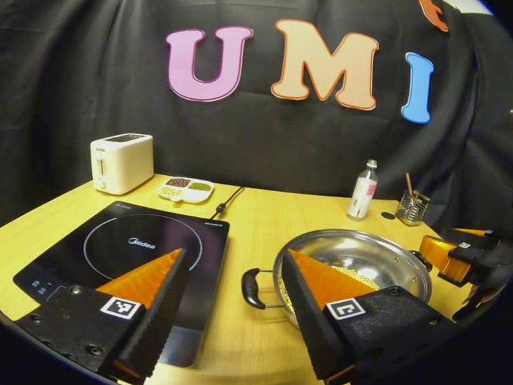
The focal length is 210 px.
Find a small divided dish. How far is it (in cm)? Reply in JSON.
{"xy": [185, 189], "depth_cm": 59.5}
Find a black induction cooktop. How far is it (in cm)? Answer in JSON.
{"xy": [130, 246], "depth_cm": 27.8}
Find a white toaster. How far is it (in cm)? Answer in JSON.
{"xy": [121, 162], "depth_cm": 50.3}
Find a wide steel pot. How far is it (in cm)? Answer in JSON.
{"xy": [375, 253], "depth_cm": 27.7}
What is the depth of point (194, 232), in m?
0.348
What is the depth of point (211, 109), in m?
0.640
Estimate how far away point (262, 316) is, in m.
0.214
